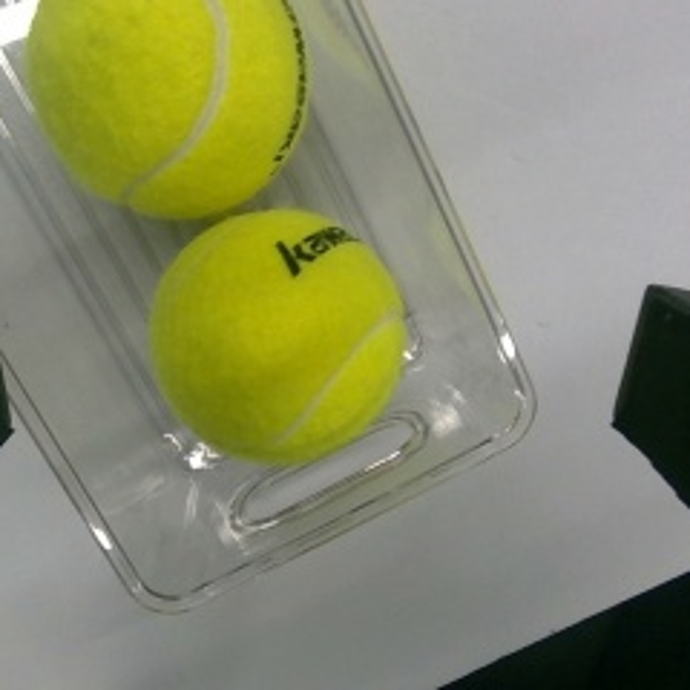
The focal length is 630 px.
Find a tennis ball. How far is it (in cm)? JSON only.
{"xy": [168, 79], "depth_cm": 12.7}
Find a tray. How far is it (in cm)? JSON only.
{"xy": [196, 516], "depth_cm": 21.5}
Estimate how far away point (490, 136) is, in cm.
19.8
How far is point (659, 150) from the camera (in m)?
0.20
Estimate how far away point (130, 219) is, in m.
0.19
